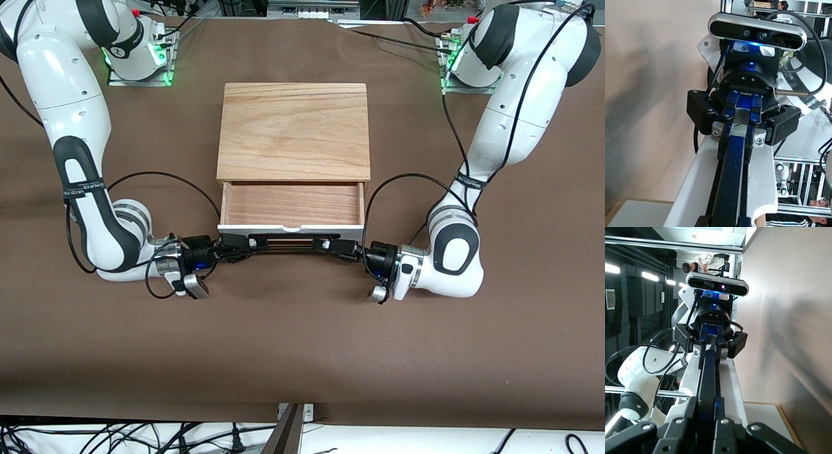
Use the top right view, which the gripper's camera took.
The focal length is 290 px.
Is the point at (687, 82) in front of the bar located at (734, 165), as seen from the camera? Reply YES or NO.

NO.

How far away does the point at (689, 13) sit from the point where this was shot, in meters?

0.771 m.

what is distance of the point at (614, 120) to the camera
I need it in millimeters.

396 mm.

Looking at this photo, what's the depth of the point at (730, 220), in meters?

0.141 m.

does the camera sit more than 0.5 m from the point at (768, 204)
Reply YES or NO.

NO.

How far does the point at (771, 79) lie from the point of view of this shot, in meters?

0.331 m.

